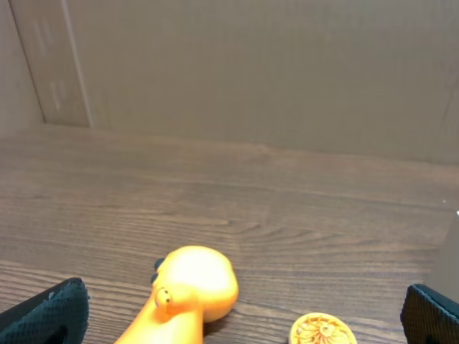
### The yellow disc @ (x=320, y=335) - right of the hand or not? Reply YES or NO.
YES

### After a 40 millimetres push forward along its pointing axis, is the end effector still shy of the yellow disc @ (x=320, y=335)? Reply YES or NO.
YES

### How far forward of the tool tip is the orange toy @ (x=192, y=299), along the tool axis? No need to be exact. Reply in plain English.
Only counting the approach direction, the orange toy @ (x=192, y=299) is forward of the fingertip plane by 94 millimetres.

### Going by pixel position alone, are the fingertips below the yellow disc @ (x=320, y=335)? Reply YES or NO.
NO.

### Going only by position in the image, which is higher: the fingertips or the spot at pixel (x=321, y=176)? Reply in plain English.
The spot at pixel (x=321, y=176) is higher in the image.

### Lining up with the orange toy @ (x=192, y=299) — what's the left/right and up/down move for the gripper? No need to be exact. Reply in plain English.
Lining up the fingers on the orange toy @ (x=192, y=299) means moving them 38 millimetres left and 101 millimetres down.

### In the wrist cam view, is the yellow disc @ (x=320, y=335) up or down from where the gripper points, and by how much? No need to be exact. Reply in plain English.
In the tool frame, the up-or-down offset from the tool line to the yellow disc @ (x=320, y=335) is 144 millimetres down.

